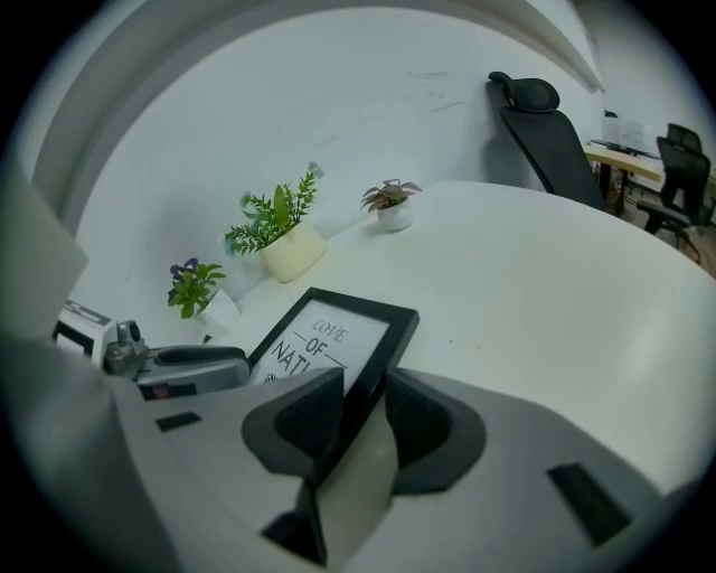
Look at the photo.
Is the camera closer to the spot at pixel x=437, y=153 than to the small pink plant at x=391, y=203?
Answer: no
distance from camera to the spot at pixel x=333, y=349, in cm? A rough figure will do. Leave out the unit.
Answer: 14
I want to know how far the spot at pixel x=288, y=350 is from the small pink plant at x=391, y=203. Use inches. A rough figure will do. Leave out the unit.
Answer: 9
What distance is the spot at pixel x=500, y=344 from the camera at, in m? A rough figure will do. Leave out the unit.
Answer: 0.09
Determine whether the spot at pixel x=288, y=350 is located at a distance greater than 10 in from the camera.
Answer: no
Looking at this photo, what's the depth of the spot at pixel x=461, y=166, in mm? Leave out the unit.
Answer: 407
